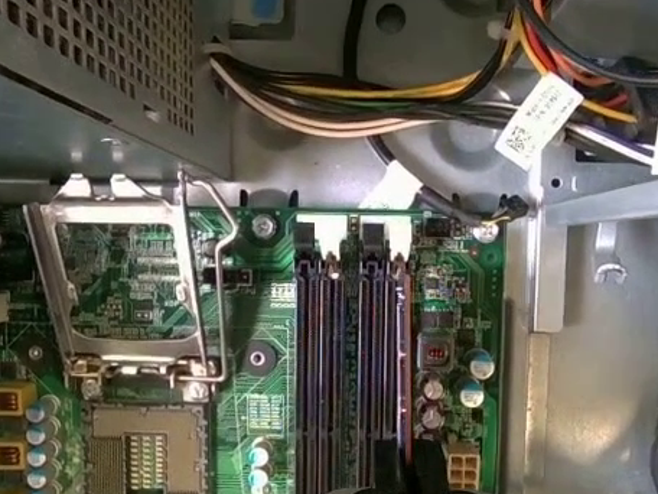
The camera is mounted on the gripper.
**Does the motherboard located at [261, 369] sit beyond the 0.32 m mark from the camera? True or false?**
false

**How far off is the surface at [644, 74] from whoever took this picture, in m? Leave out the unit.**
0.170

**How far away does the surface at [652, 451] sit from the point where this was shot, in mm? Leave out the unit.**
190

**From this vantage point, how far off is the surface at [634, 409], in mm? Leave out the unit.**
196

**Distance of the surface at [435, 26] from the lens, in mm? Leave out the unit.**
195

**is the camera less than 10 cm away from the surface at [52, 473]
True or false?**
false

